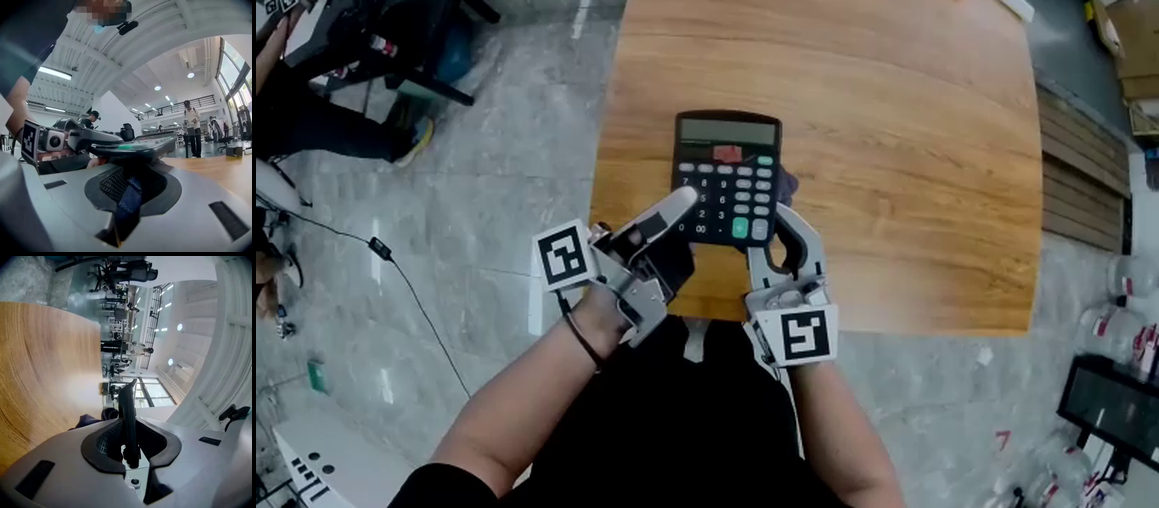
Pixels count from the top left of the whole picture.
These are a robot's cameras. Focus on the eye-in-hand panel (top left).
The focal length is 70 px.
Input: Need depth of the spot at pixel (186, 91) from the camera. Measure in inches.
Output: 175.6 in.
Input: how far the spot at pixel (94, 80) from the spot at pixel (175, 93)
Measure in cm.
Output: 616.2 cm.
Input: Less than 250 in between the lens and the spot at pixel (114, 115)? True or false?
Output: True.
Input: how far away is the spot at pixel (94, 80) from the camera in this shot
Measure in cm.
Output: 219.0 cm.
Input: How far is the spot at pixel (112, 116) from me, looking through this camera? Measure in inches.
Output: 139.8 in.
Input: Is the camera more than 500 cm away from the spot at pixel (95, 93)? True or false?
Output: False.
